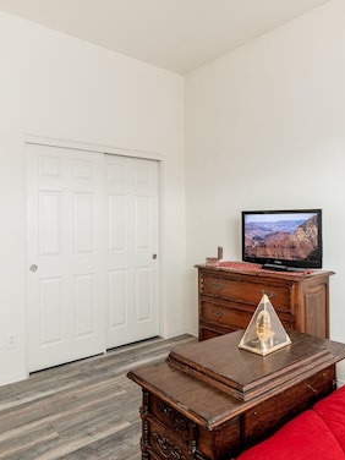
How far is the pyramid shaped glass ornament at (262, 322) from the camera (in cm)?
155.7
